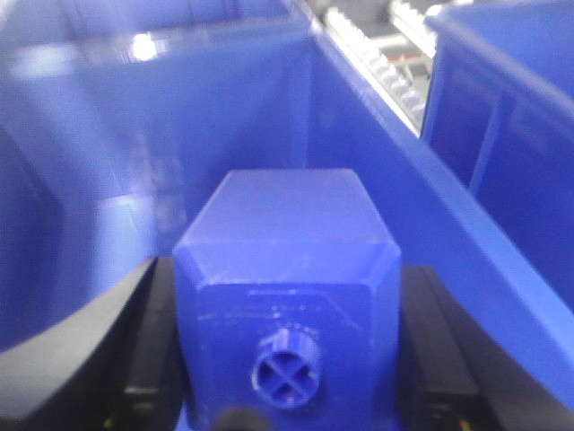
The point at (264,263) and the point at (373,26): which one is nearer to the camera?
Between the point at (373,26) and the point at (264,263), the nearer to the camera turns out to be the point at (264,263).
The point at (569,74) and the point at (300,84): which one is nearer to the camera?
Between the point at (300,84) and the point at (569,74), the nearer to the camera turns out to be the point at (300,84).
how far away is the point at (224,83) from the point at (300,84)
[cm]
The vector from the point at (300,84) to the point at (224,83) has a length of 8.1cm.
